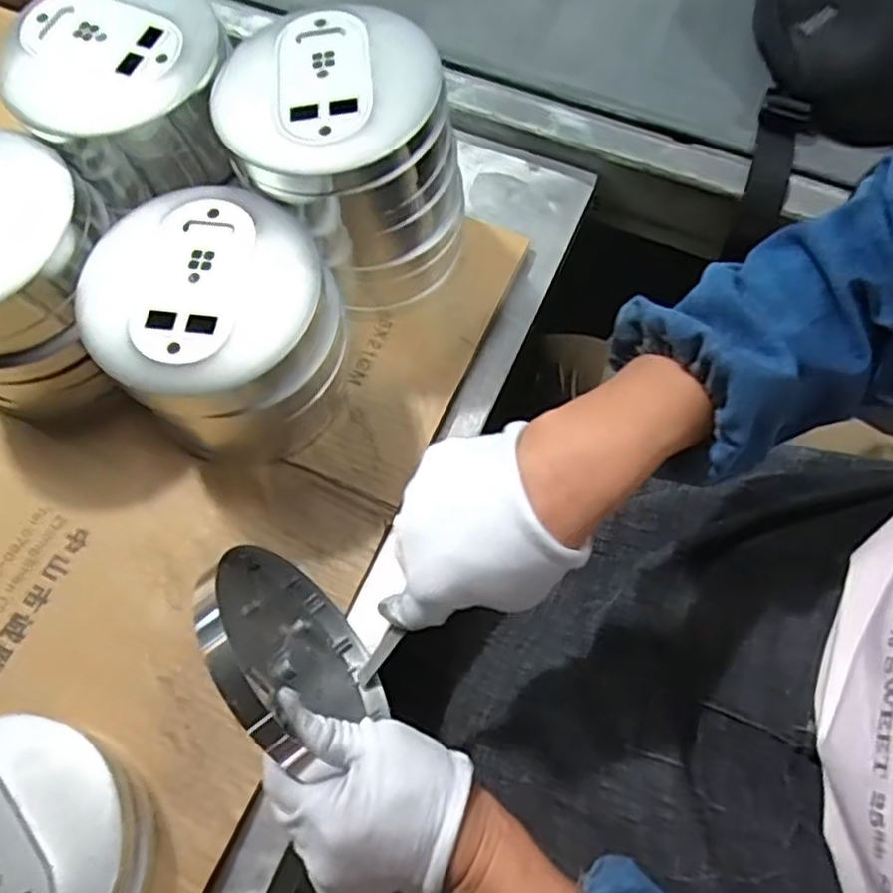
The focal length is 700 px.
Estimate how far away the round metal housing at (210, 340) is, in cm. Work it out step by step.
Edge pixels: (210, 186), (210, 454)
Actual size ≈ 16.4 cm
Size in the image = 454 - 186 = 268 px
Distance from the camera = focal length · actual size / size in the image = 700 · 16.4 / 268 = 42.8 cm
